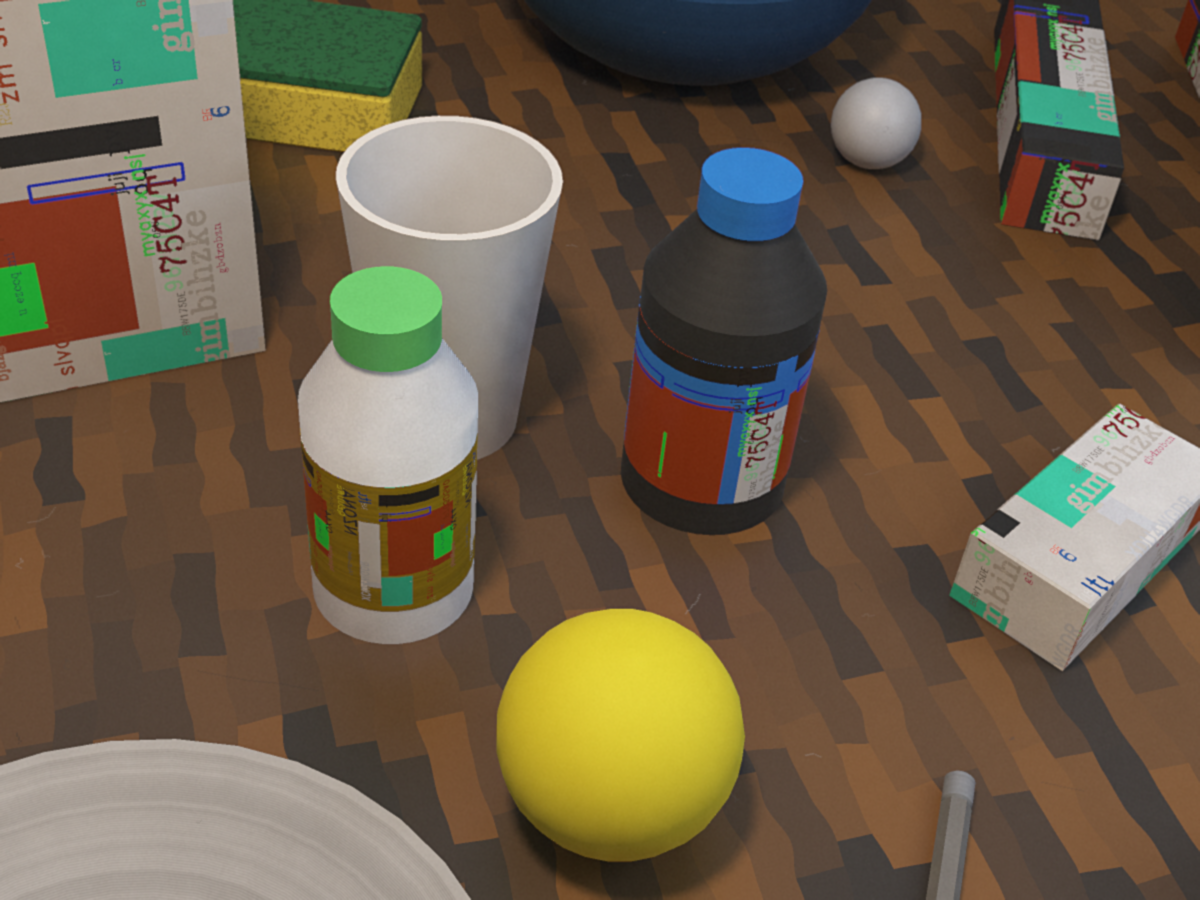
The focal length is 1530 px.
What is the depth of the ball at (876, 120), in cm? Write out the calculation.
Actual size ≈ 3.9 cm
Edges: (876, 78), (876, 168)
Size in pixels = 168 - 78 = 90 px
Depth = focal length · actual size / size in pixels = 1530 · 3.9 / 90 = 66.3 cm
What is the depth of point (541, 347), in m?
0.583
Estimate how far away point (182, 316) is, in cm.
54.4
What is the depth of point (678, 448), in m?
0.494
